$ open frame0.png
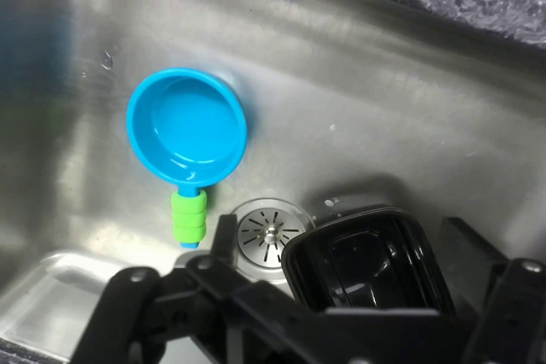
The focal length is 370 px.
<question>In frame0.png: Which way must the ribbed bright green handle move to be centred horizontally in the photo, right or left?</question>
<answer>Right</answer>
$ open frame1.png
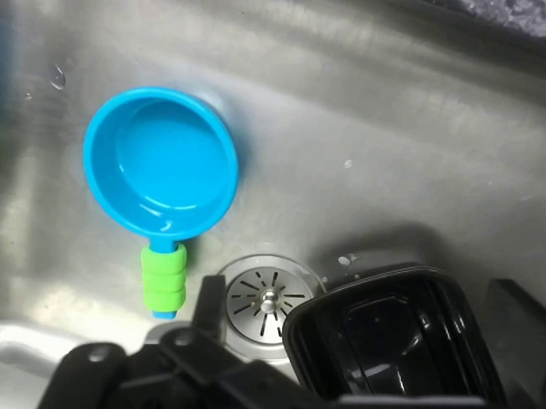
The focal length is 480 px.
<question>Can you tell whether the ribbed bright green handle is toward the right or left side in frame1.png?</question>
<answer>Left</answer>
